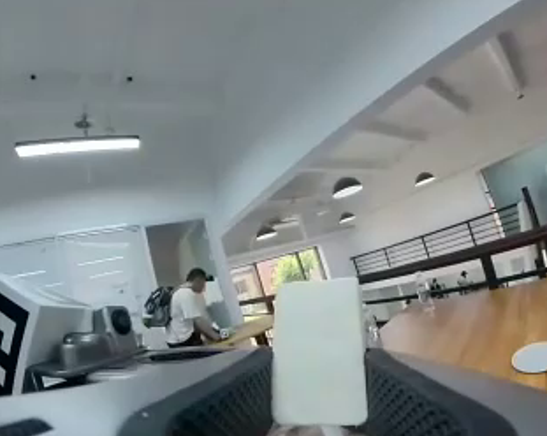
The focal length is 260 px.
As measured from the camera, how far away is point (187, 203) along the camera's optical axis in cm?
373.3

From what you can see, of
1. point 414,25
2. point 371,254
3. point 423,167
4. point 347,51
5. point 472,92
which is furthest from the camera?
point 371,254

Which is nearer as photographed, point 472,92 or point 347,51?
point 347,51

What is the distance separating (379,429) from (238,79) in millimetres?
3542

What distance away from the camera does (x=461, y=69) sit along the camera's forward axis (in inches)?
141.66

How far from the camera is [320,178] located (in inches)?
241.19

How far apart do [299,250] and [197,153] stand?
394.5 cm

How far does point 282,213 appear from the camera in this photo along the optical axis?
679.8 cm

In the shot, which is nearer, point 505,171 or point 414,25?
point 414,25

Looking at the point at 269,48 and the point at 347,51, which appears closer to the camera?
the point at 347,51

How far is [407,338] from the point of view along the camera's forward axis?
987mm

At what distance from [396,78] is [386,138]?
13.036 ft

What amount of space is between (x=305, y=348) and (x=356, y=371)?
0.91 inches

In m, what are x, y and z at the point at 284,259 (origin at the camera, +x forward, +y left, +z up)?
(6.851, -0.260, -1.066)

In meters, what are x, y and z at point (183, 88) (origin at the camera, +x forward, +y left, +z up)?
(3.166, 1.152, 1.596)

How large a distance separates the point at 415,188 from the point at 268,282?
14.589ft

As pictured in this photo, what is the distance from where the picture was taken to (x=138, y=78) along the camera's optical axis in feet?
9.191

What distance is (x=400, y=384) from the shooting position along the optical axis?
0.243ft

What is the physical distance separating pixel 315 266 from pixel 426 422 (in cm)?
724.0

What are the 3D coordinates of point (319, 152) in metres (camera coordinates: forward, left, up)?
(2.206, -0.379, 0.564)

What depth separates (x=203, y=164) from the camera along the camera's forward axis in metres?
3.959

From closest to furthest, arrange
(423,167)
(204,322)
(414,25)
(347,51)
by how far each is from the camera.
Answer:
(414,25) → (347,51) → (204,322) → (423,167)

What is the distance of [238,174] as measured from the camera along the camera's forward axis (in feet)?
10.935
